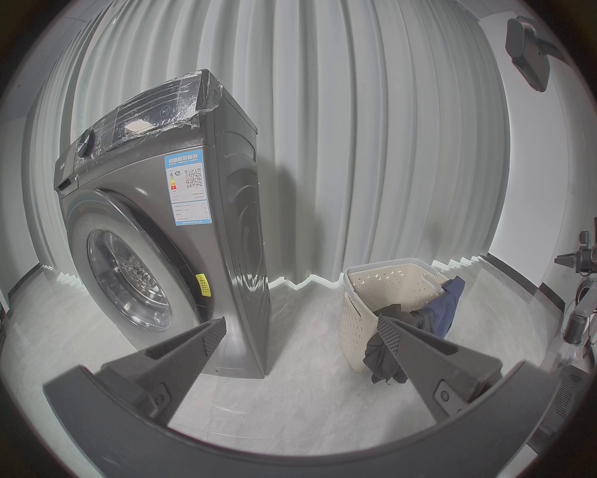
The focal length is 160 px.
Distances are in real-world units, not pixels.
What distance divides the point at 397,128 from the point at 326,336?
1.112 metres

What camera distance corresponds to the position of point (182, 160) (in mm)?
187

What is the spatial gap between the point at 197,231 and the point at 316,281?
89.5 centimetres

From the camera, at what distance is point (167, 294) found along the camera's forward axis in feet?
0.803

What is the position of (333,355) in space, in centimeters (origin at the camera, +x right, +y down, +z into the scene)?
(14.8, 47.8, 57.0)

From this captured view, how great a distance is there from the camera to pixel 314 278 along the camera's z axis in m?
1.038

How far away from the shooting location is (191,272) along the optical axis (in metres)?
0.262

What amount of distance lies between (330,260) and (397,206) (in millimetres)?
506

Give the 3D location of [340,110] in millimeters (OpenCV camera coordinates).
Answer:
(199, -589, 611)

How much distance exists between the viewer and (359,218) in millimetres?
865

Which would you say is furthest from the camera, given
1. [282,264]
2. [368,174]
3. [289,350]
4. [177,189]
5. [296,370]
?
[282,264]

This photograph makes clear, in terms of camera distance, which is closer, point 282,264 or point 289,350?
point 289,350

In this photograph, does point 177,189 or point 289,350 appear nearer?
point 177,189

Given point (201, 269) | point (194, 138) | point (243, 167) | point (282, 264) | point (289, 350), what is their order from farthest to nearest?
point (282, 264) → point (289, 350) → point (243, 167) → point (201, 269) → point (194, 138)

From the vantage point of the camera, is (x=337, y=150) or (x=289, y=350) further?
(x=337, y=150)

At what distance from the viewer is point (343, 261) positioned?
1021 millimetres

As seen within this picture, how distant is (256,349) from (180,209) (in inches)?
16.36

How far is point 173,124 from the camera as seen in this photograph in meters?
0.156

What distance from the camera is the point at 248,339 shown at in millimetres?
360

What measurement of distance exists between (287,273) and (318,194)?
0.494 meters

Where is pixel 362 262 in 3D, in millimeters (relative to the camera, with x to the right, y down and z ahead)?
(392, 142, 938)

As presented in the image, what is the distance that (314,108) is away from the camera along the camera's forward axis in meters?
0.641

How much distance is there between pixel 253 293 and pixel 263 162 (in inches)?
22.67
